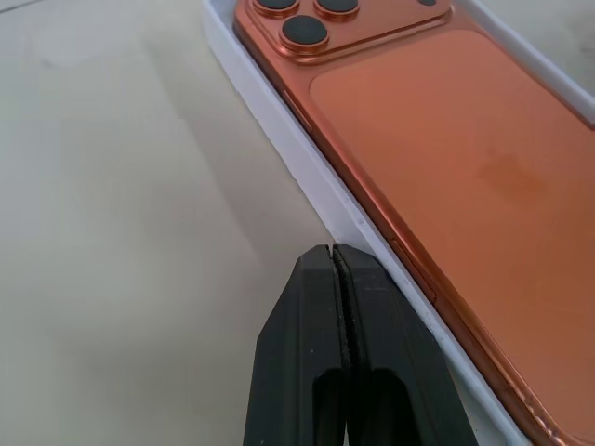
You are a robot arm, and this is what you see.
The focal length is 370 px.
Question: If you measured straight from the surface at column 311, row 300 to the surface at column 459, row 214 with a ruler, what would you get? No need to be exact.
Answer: 4 centimetres

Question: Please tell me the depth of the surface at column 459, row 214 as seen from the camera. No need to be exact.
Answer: 9 centimetres

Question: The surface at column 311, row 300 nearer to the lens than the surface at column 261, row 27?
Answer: Yes

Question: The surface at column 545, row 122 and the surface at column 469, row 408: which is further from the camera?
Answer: The surface at column 545, row 122

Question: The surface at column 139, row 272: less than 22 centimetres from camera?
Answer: Yes

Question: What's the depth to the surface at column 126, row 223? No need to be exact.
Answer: 10 centimetres

